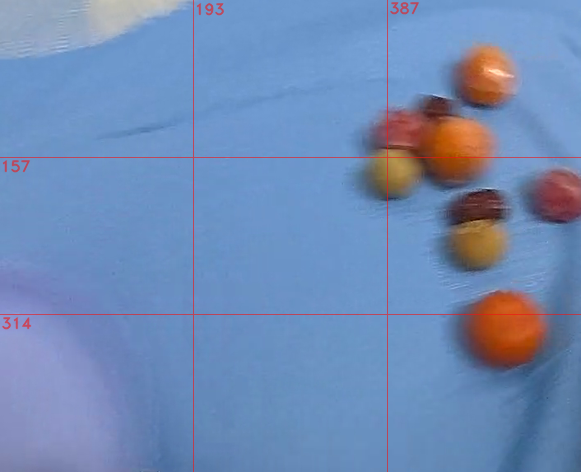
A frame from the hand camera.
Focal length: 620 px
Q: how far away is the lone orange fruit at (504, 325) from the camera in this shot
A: Approximately 26.7 cm.
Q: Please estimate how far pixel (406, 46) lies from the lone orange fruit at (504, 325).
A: Approximately 23.2 cm.
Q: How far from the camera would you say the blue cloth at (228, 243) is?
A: Approximately 32.7 cm.
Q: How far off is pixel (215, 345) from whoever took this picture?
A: Approximately 29.2 cm.
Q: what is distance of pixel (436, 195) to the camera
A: Approximately 33.9 cm.
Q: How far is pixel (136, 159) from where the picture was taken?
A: Approximately 36.7 cm.
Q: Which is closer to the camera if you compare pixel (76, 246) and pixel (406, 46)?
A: Pixel (76, 246).
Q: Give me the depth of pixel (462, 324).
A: Approximately 29.0 cm.
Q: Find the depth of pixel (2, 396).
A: Approximately 27.3 cm.
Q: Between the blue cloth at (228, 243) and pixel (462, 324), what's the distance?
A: Approximately 12.9 cm.
